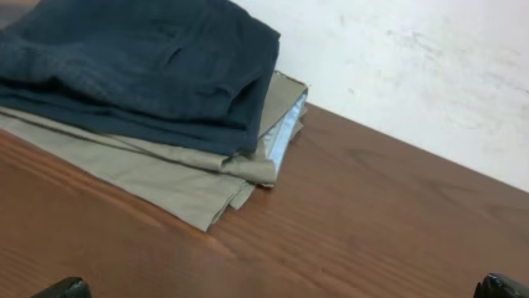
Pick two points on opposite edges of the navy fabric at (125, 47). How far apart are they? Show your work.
Physical size ≈ 25.1 cm
Edge pixels: (21, 19), (267, 87)
Apparent size = √((267 - 21)² + (87 - 19)²) = 255 px
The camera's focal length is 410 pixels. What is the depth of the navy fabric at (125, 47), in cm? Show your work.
Distance from the camera = focal length · physical size / apparent size = 410 · 25.1 / 255 = 40.4 cm
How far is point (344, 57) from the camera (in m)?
0.574
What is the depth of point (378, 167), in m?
0.526
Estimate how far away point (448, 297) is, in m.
0.370
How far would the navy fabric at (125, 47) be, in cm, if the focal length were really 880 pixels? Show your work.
Distance from the camera = focal length · physical size / apparent size = 880 · 25.1 / 255 = 86.6 cm
